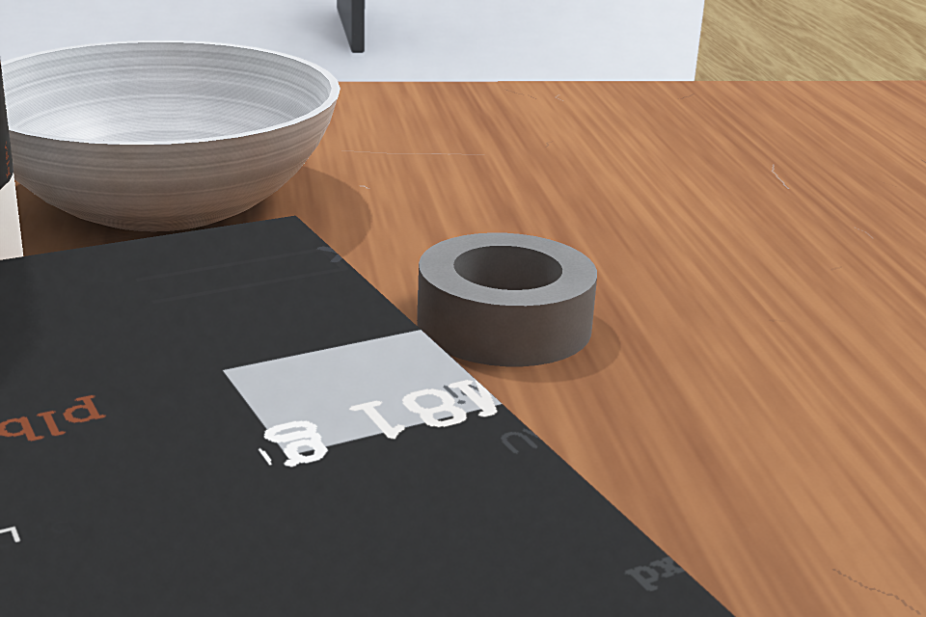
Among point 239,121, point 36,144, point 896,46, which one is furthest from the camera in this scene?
point 896,46

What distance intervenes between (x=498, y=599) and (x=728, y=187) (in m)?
0.315

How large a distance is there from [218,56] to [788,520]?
0.300m

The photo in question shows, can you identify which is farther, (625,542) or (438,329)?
(438,329)

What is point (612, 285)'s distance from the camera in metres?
0.404

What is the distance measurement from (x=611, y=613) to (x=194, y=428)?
9.5 cm

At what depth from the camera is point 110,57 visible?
1.581ft

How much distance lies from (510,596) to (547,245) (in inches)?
7.32

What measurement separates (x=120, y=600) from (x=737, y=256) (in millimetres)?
279

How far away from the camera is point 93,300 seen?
30.5cm

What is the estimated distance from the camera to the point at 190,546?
219 millimetres

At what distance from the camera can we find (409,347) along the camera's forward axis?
290mm

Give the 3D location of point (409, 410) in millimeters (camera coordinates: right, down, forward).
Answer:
(-11, 21, 264)

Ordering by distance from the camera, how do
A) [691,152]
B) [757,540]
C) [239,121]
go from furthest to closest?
1. [691,152]
2. [239,121]
3. [757,540]

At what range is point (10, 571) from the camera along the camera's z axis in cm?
21.1

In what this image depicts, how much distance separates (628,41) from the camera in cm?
339.2

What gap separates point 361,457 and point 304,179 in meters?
0.249

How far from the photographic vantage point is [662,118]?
574 mm

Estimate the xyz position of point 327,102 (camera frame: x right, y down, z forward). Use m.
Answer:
(-0.046, -0.070, 0.425)

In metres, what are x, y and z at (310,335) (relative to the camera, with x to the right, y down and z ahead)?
(-0.036, 0.006, 0.293)

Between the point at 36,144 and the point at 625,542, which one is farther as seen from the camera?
the point at 36,144

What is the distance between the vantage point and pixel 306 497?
0.767 ft

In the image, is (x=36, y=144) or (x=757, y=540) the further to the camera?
(x=36, y=144)
